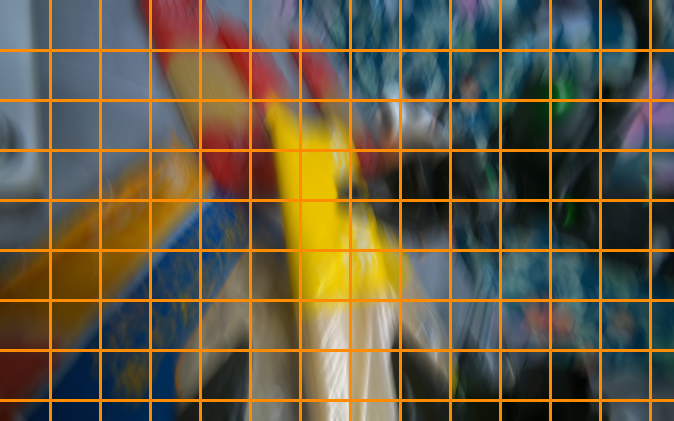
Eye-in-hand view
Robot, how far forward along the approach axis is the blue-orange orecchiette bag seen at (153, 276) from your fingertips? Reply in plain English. The blue-orange orecchiette bag seen at (153, 276) is 2.2 inches ahead.
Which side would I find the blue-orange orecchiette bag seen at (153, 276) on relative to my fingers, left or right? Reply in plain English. Looks like left.
